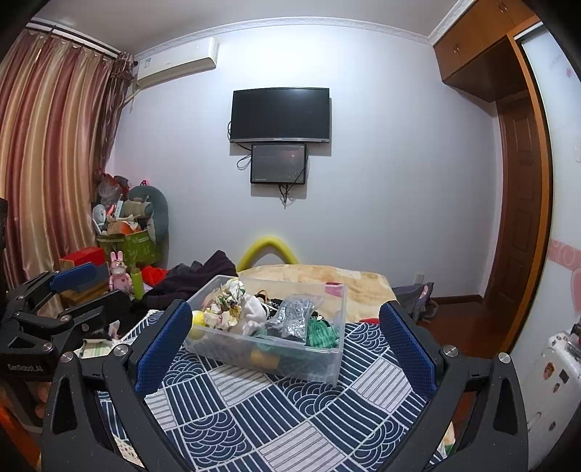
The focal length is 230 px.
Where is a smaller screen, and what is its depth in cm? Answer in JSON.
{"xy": [279, 163], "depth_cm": 150.5}
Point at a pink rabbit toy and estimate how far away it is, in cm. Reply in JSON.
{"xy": [120, 272], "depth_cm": 93.1}
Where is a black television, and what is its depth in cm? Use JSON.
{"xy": [280, 114], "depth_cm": 142.6}
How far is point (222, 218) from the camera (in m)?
1.715
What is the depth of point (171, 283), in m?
0.931
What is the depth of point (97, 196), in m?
1.519
